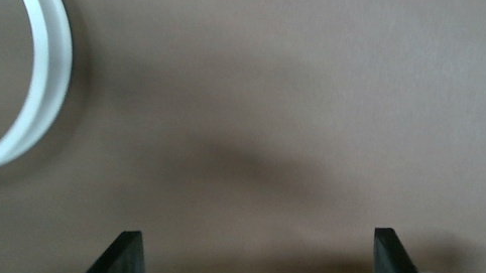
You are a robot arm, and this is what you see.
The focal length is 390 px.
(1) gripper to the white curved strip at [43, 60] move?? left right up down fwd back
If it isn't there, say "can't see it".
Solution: left by 12.0 cm / up by 7.4 cm / forward by 5.2 cm
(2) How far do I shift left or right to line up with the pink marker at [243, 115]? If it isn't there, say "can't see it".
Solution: can't see it
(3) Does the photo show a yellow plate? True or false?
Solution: false
